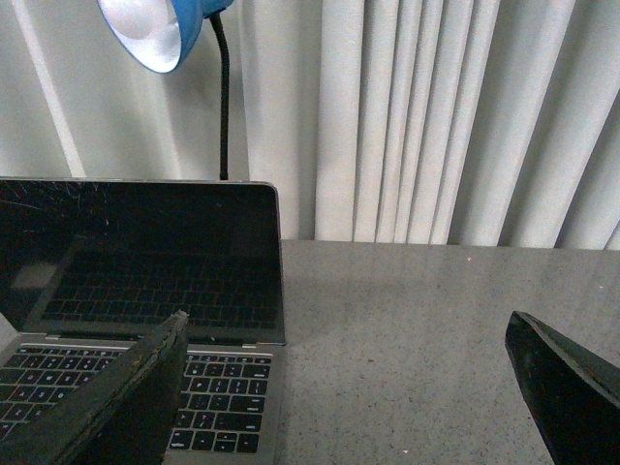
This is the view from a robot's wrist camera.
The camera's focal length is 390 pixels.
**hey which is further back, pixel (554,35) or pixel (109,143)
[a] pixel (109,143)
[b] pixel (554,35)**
a

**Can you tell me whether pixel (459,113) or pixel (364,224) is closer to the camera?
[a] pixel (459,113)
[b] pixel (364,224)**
a

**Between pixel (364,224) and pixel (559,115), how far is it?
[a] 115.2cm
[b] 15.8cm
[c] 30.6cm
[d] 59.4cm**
c

